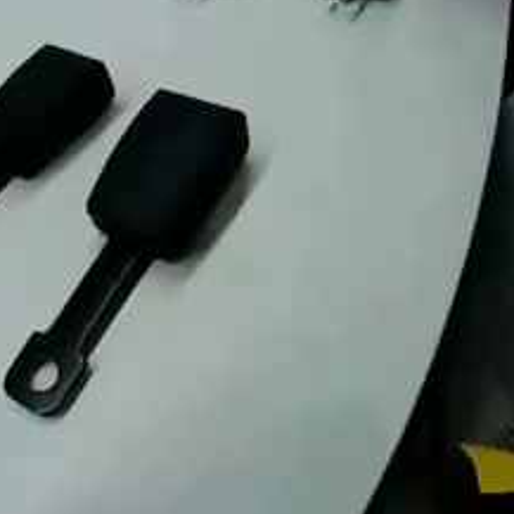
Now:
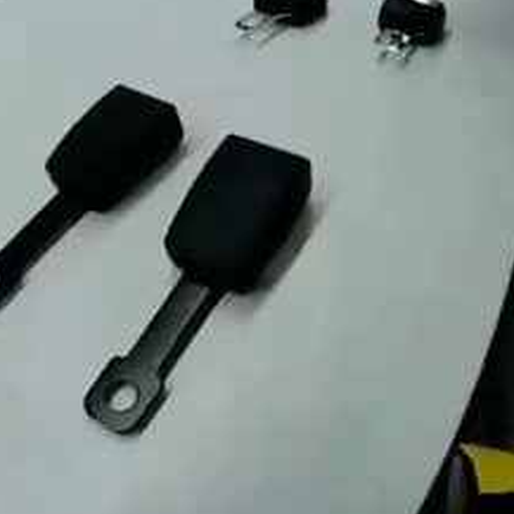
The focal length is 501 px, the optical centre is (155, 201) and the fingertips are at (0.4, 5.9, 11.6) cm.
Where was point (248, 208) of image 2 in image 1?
[179, 168]
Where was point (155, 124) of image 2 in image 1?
[83, 82]
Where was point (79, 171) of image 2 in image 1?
[5, 136]
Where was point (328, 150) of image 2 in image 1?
[269, 106]
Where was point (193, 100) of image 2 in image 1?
[125, 61]
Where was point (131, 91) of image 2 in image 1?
[59, 49]
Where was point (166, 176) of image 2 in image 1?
[96, 137]
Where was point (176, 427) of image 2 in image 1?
[102, 408]
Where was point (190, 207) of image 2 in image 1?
[116, 168]
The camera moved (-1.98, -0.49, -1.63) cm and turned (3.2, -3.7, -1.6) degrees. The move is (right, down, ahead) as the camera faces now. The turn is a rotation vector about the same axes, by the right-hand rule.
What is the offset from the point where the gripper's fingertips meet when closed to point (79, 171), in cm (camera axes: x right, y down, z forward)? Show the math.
In image 1: (5, 136)
Lens distortion: too large to triangulate
Depth ≈ 26.7 cm
Right of the camera = (x - centre x) * depth / focal length = (79 - 155) * 26.7 / 501 = -4.1 cm
Down from the camera = (y - centre y) * depth / focal length = (171 - 201) * 26.7 / 501 = -1.6 cm
Offset = (right, down, depth) - fingertips = (-4.1, -1.6, 26.7) - (0.4, 5.9, 11.6) = (-4.5, -7.5, 15.1) cm
Between the fingers? no
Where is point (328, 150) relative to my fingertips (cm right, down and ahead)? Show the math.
In image 1: (269, 106)
Lens distortion: too large to triangulate
Depth ≈ 27.5 cm
Right of the camera ≈ 9.9 cm
Down from the camera ≈ -2.9 cm
Offset = (right, down, depth) - fingertips = (9.9, -2.9, 27.5) - (0.4, 5.9, 11.6) = (9.5, -8.8, 15.9) cm
Between the fingers? no
